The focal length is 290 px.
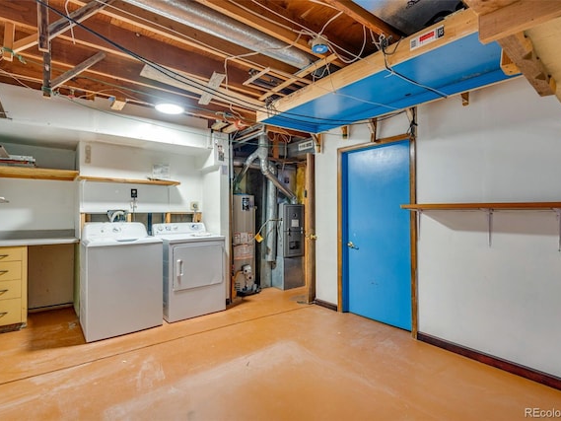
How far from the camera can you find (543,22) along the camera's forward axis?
30.8 inches

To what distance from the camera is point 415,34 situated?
185 centimetres

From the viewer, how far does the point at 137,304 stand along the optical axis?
10.1ft

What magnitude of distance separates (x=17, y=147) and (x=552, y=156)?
5299 mm

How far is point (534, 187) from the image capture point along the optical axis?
7.28ft

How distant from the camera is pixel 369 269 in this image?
3428 mm

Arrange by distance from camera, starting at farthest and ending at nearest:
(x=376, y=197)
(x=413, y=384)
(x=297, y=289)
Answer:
1. (x=297, y=289)
2. (x=376, y=197)
3. (x=413, y=384)

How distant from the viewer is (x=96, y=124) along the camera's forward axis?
3.09 meters

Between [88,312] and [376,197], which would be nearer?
[88,312]

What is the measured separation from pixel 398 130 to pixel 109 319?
3.55 metres

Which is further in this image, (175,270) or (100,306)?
(175,270)

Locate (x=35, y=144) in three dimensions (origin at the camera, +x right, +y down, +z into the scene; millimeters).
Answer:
(-3018, -811, 3507)

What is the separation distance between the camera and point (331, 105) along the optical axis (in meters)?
2.84

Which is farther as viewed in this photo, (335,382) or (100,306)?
(100,306)

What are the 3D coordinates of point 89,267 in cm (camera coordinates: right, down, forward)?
(-187, 56, 279)

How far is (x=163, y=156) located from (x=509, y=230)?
13.0 feet

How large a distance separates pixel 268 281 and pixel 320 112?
3.05 metres

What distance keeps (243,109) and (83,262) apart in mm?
2416

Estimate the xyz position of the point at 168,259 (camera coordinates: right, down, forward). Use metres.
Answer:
(-1.31, 0.58, 3.37)

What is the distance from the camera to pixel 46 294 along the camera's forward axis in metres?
3.68

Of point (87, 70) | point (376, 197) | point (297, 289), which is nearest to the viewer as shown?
point (87, 70)

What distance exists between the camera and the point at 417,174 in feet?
9.62

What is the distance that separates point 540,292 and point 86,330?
3892 millimetres
